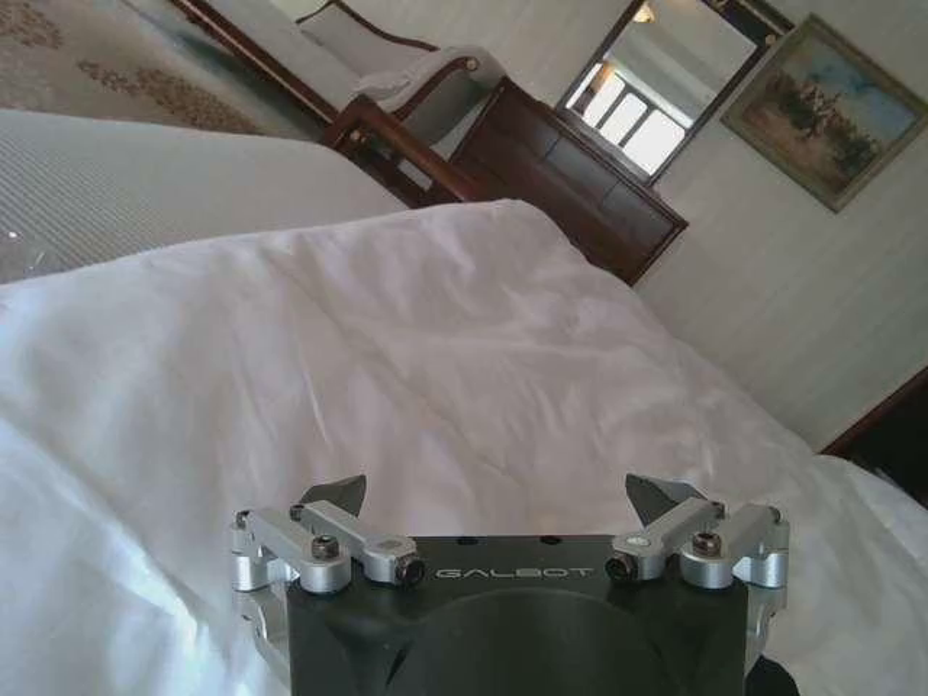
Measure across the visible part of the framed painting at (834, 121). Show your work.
Physical span ≈ 80.8 cm
Opposite edges: (765, 65), (887, 163)
Span in pixels = √((887 - 765)² + (163 - 65)²) = 156 px
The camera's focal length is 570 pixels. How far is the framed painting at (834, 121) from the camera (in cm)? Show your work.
Depth = focal length × physical span / span in pixels = 570 × 80.8 / 156 = 295.2 cm
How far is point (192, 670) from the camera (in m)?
0.170
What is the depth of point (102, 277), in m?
0.244
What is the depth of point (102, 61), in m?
2.131
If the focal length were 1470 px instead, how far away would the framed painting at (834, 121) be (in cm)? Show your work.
Depth = focal length × physical span / span in pixels = 1470 × 80.8 / 156 = 761.4 cm
